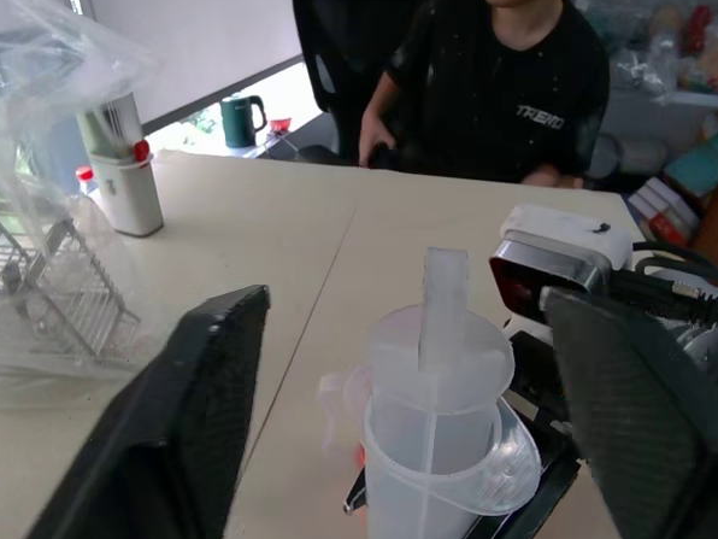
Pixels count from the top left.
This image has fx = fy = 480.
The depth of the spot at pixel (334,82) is 116 cm.
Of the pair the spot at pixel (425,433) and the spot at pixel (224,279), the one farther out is the spot at pixel (224,279).
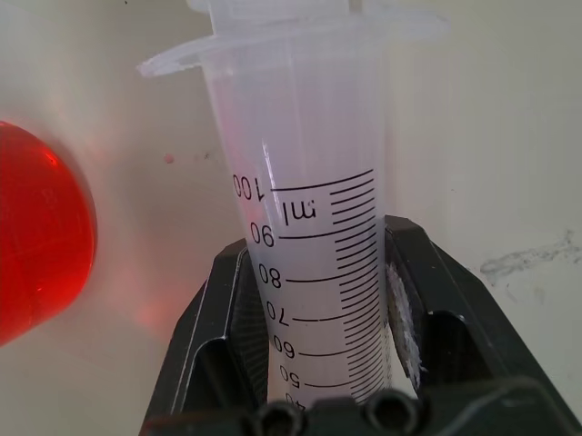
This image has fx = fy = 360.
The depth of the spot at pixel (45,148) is 11 cm.
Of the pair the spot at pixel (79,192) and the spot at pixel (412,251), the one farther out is the spot at pixel (79,192).
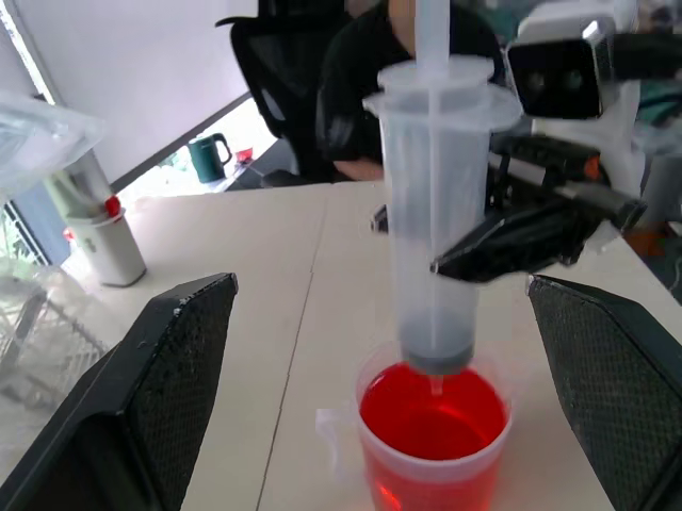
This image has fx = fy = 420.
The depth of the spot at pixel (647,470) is 6 cm.
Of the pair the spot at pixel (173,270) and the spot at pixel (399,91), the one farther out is the spot at pixel (173,270).
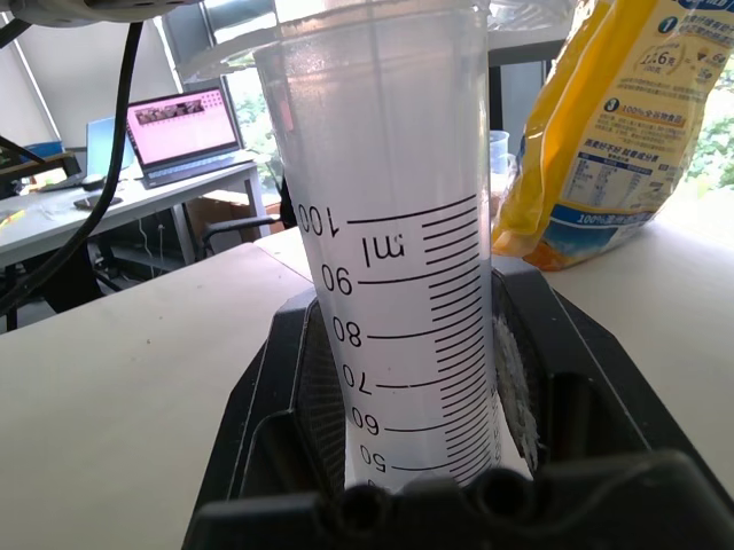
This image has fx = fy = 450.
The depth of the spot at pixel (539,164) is 35 cm.
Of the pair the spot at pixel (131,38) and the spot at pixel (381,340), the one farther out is the spot at pixel (131,38).
